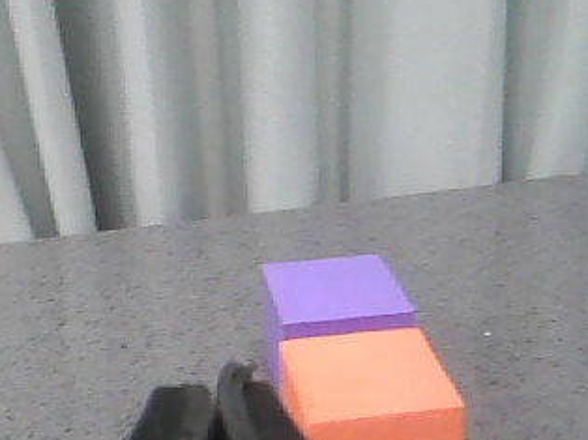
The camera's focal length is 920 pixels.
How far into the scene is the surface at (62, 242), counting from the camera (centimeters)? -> 62.8 centimeters.
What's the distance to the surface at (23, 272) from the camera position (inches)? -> 23.1 inches.
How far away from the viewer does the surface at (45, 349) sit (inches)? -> 19.8 inches.
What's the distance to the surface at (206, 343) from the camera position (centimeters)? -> 50.6 centimeters.
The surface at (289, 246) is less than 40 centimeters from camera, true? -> Nope.
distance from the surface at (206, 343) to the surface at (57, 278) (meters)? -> 0.132 meters.
